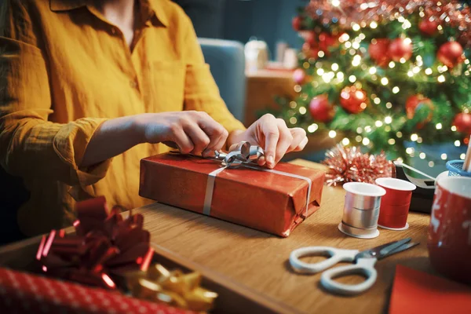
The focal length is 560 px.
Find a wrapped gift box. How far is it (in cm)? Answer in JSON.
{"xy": [235, 191], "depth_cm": 75.1}
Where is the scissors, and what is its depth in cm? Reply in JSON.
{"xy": [341, 271], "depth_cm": 64.0}
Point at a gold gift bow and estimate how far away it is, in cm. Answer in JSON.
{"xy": [172, 288], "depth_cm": 56.2}
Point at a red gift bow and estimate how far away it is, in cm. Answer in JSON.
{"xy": [97, 246], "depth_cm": 60.8}
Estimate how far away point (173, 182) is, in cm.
79.9
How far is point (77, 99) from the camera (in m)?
1.020
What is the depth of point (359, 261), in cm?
66.3
